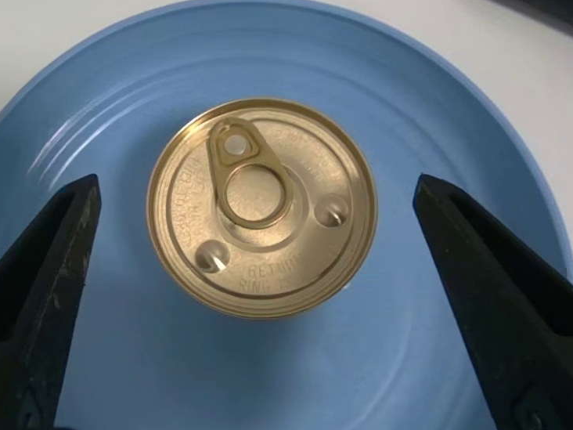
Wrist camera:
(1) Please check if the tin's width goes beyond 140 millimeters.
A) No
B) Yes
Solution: A
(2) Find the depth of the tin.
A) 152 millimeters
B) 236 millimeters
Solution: A
